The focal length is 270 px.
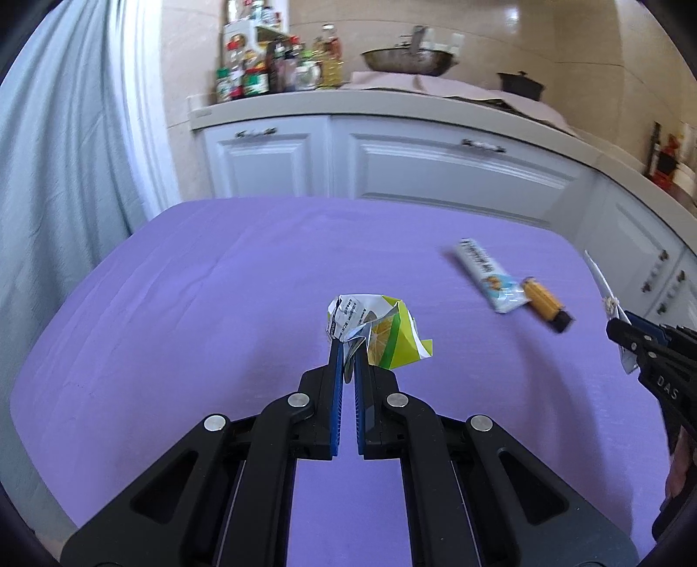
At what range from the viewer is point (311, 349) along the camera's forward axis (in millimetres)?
208

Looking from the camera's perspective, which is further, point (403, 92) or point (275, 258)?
point (403, 92)

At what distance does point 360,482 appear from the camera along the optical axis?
13.0 centimetres

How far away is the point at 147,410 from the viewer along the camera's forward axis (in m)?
0.15

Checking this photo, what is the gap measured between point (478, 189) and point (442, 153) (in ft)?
0.46

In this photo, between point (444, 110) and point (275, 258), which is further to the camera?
point (444, 110)

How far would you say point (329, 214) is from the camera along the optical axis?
15.05 inches

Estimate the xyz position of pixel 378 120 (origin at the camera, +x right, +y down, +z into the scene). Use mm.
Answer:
(68, -394, 569)

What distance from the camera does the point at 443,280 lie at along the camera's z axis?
0.27 metres

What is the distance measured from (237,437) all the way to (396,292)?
21.4 centimetres

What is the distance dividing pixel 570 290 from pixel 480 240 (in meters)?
0.14

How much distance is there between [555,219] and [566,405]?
72.8 centimetres

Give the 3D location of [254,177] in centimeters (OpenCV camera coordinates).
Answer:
(-27.7, -30.3, 70.5)

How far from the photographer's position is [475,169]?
609 mm

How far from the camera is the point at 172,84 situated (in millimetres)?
457

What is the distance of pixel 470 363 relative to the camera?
196 millimetres

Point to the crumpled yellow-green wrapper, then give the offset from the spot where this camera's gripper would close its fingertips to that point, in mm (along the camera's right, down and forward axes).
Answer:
(378, 329), offset (14, -12, -2)

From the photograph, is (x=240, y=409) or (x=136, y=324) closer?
(x=240, y=409)
